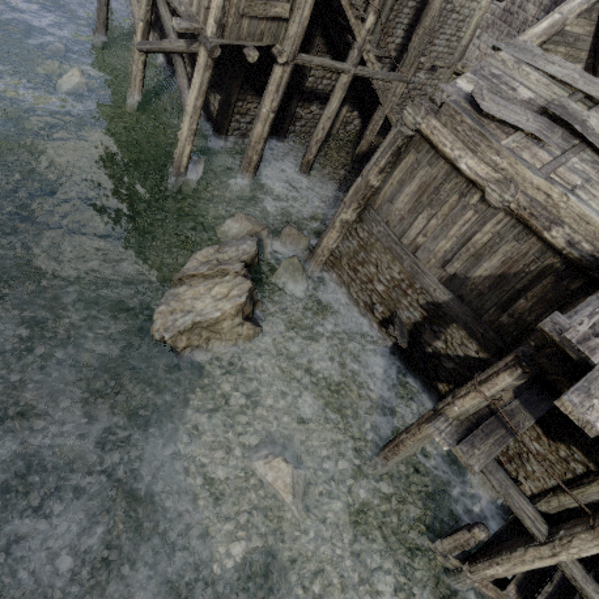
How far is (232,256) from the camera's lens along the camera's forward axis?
383 inches

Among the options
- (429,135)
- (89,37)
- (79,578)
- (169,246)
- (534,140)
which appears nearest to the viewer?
(79,578)

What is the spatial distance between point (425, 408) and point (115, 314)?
7.67 metres

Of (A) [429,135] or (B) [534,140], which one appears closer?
(B) [534,140]

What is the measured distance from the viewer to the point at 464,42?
1688 cm

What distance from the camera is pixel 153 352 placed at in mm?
9292

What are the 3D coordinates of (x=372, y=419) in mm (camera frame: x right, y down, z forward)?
(1670, 2736, 9792)

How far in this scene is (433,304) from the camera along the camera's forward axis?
376 inches

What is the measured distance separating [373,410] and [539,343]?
384cm

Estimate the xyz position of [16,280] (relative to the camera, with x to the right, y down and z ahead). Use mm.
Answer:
(-6376, -444, 9311)

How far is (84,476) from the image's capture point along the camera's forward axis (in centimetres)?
738

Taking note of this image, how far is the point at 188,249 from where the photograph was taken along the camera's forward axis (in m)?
11.5

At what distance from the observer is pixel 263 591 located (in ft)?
23.5

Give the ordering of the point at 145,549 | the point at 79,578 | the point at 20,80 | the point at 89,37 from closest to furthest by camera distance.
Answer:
the point at 79,578
the point at 145,549
the point at 20,80
the point at 89,37

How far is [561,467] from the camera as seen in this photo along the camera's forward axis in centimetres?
828

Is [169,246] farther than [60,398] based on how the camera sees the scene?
Yes

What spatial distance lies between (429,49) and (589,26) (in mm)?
7371

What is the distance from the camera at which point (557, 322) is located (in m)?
5.40

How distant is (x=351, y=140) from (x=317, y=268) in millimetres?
7939

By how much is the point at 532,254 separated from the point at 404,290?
2985 millimetres

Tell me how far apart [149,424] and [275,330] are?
3.70 meters

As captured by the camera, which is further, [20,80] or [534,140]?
[20,80]

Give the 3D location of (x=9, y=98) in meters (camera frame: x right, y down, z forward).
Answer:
(-9.50, -6.60, 13.32)
